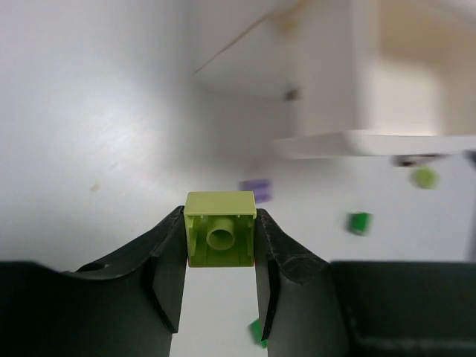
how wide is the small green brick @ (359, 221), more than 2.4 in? No.
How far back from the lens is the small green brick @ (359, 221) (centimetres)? 49.0
